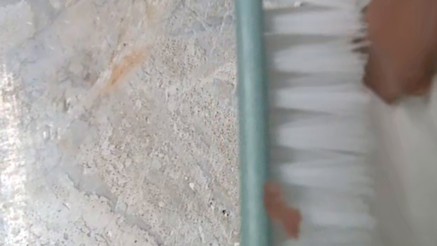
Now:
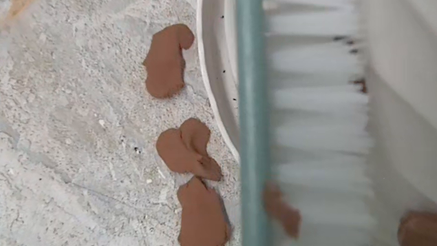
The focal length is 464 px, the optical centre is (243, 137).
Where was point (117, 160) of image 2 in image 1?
[206, 223]
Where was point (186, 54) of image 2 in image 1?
hidden
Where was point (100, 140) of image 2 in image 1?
[190, 203]
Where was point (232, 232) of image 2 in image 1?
out of view
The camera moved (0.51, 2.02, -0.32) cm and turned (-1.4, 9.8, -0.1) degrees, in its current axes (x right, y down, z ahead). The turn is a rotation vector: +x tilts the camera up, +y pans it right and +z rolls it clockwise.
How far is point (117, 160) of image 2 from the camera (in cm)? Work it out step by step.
Match in image 1: (206, 223)
Lens distortion: small, but non-square pixels can throw off triangulation
Depth by eye ≈ 19.8 cm
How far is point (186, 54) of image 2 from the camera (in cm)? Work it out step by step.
Match in image 1: hidden, so can't triangulate
Depth by eye ≈ 20.6 cm
